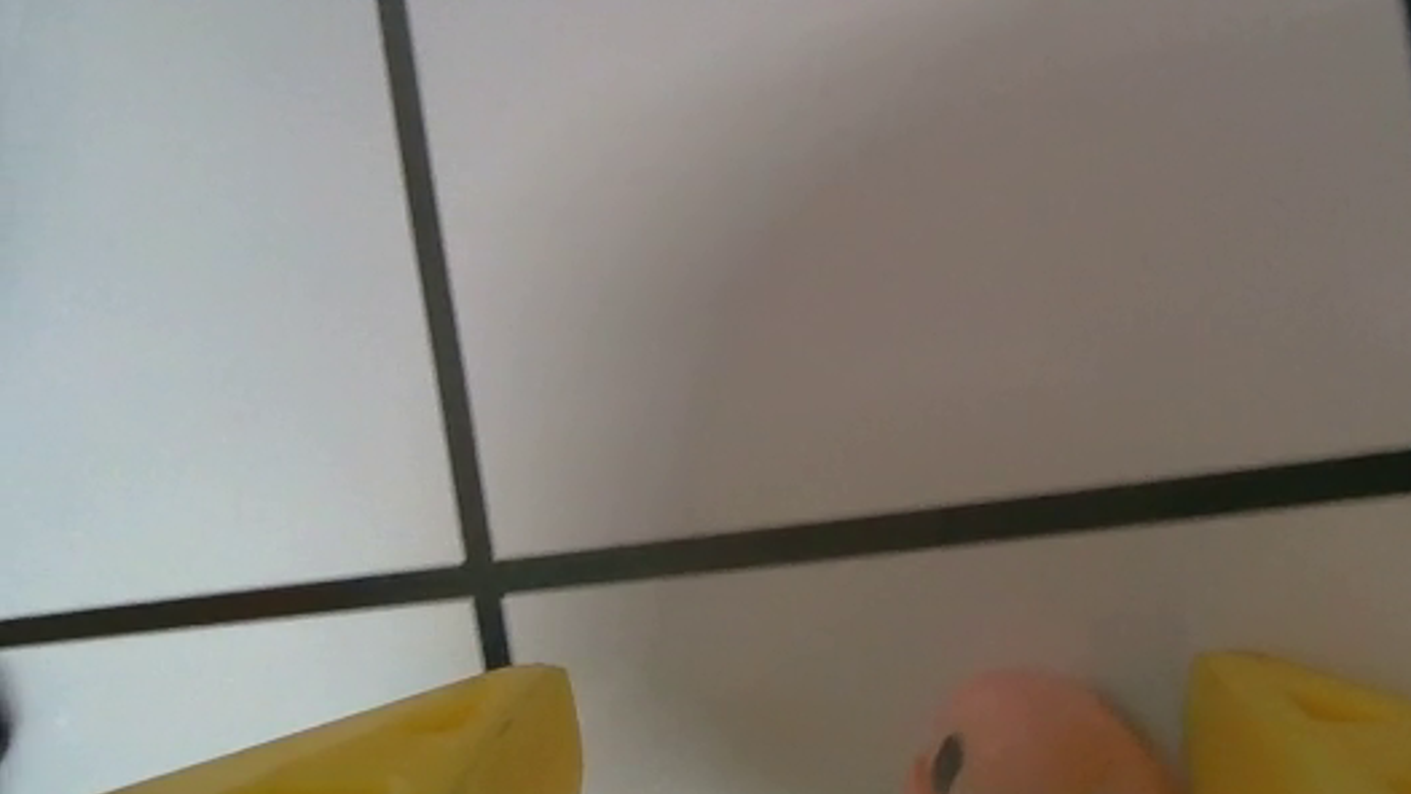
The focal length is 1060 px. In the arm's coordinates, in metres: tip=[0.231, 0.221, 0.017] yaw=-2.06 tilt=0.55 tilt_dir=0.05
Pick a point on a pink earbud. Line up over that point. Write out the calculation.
Pink earbud: at (1026, 757)
Spot straight below the gripper: (904, 684)
Error right in the image ≈ 0.013 m
Error up in the image ≈ -0.001 m
Image right, in the arm's axes = (cos(yaw), sin(yaw)) = (cos(-2.06), sin(-2.06)) = (-0.470, -0.883)
Image up, in the arm's axes = (-sin(yaw), cos(yaw)) = (0.883, -0.470)
Move = error right × image right + error up × image up = 0.013 × (-0.470, -0.883) + (-0.001) × (0.883, -0.470) = (-0.007, -0.011) m
Target = tip + move = (0.231, 0.221) + (-0.007, -0.011) = (0.224, 0.210) m
Distance to move = √((-0.007)² + (-0.011)²) = 0.013 m
Lined up before moving (within 0.02 m)? 0.013 < 0.02, so yes
